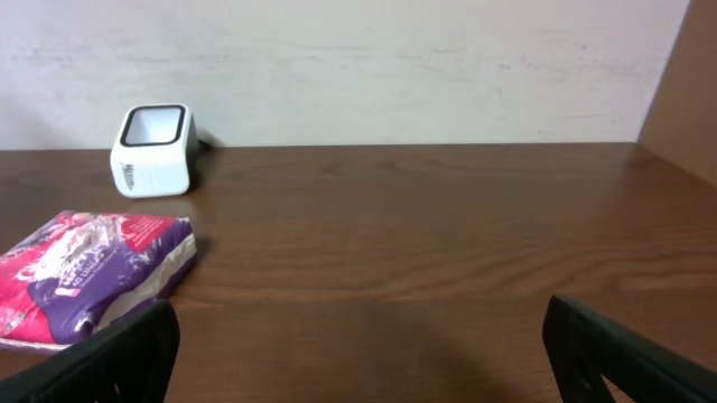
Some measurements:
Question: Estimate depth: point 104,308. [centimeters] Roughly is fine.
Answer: 24 centimeters

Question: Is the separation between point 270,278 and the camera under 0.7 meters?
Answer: yes

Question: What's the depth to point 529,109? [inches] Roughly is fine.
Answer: 23 inches

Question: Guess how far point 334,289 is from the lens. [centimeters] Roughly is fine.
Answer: 33 centimeters

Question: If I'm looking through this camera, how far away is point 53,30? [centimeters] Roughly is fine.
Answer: 50 centimeters

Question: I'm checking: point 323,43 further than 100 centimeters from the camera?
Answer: no

